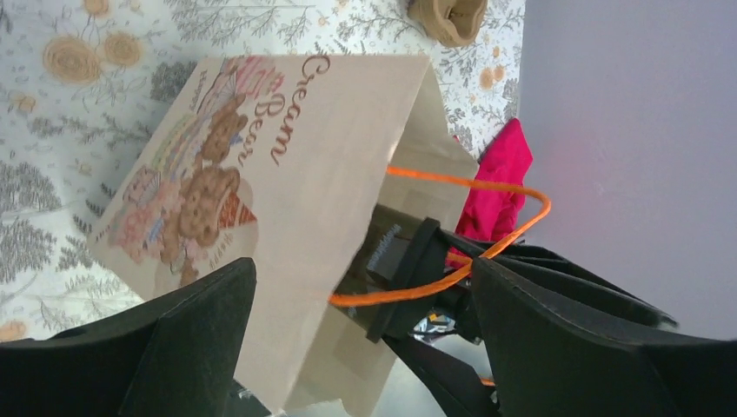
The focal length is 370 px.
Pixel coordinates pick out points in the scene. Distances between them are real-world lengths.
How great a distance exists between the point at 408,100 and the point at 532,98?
28.95 inches

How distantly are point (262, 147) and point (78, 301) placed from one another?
0.911 feet

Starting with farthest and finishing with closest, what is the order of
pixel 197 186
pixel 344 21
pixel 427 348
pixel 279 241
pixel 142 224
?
1. pixel 344 21
2. pixel 142 224
3. pixel 197 186
4. pixel 427 348
5. pixel 279 241

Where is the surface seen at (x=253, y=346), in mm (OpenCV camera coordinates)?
(-63, 72, 200)

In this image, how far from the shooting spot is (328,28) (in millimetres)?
472

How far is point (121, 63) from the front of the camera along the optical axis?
347mm

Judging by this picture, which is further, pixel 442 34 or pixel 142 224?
pixel 442 34

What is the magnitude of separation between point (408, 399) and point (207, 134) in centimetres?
63.8

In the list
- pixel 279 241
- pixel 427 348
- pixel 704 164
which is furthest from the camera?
pixel 704 164

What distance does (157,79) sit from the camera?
0.37 metres

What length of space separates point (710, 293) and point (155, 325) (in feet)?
2.83

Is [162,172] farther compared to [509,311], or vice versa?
[162,172]

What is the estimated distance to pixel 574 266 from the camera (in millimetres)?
219

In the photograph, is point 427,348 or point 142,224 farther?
point 142,224

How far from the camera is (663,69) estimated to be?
0.64 metres

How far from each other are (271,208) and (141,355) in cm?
15.7

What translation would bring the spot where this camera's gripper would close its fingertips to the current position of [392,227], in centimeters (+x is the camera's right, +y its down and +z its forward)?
(1.5, -1.0, 7.2)

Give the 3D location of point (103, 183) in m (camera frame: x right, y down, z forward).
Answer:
(-0.258, -0.028, 0.358)

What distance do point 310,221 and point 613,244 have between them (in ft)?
2.49

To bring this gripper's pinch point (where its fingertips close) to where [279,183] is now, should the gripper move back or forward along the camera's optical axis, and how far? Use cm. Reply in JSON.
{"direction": "forward", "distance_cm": 8.0}

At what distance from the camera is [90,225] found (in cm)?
35.7

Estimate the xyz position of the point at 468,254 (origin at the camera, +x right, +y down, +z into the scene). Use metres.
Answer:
(0.058, 0.024, 0.219)

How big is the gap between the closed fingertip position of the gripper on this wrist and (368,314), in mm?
75

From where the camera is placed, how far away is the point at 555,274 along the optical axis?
0.19 metres

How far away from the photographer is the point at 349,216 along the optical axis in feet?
0.65

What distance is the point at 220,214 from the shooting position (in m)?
0.25

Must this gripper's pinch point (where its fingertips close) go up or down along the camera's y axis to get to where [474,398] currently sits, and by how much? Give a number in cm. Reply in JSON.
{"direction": "down", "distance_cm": 8.8}
